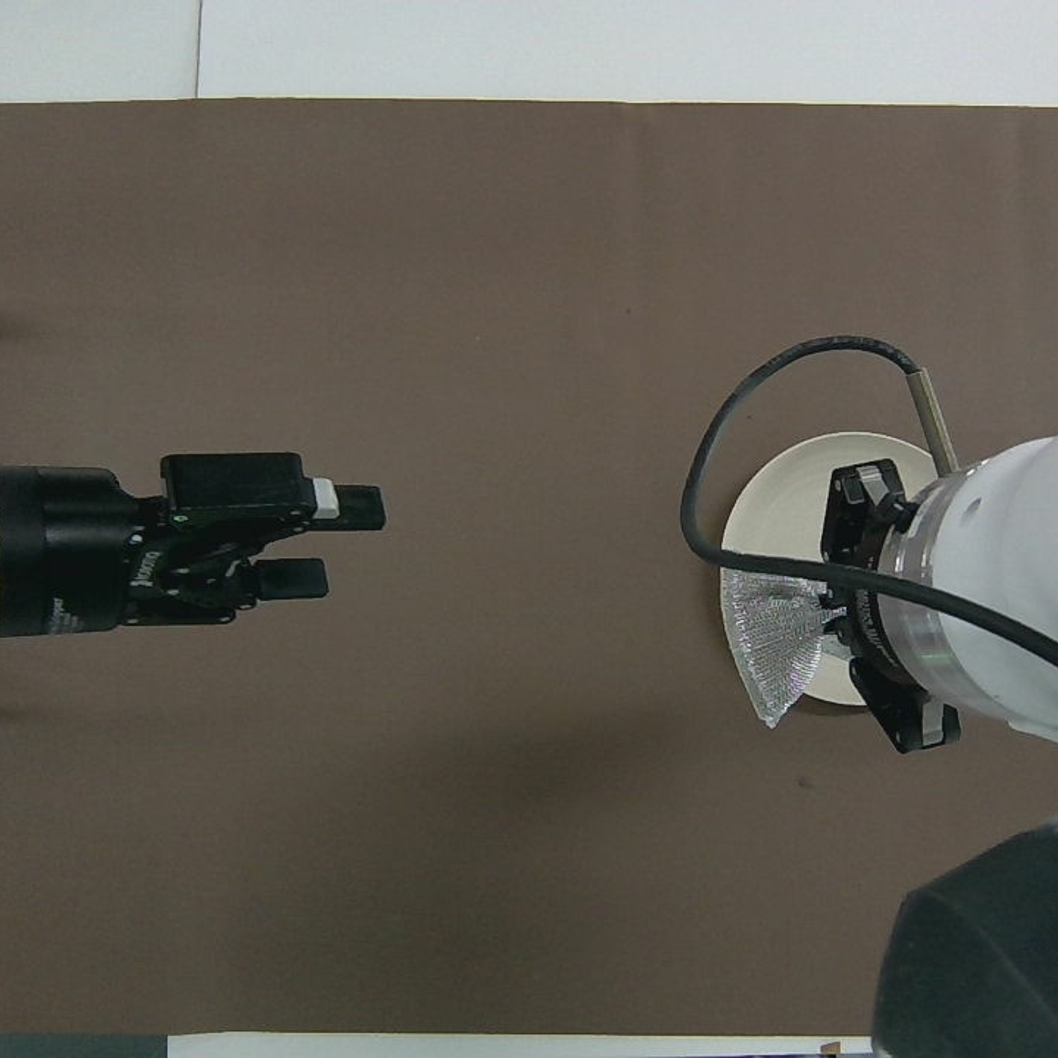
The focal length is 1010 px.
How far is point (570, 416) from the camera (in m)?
0.87
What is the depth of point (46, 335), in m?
0.88
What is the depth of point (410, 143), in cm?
89.0
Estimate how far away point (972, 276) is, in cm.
88.3
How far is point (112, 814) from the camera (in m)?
0.82
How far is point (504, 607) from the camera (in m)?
0.85
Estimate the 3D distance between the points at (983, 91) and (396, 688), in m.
0.74
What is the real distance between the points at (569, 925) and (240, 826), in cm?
28.3
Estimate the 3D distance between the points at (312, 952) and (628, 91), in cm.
78.4
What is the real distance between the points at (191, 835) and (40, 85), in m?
0.68
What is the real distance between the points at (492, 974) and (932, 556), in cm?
65.2
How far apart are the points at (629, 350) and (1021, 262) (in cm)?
35.4
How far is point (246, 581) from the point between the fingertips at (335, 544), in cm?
5.5
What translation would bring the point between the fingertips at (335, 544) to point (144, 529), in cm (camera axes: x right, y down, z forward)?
-5.8, -0.8, -9.3
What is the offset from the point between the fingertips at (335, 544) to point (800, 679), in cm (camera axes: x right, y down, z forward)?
24.0, 6.6, -3.6
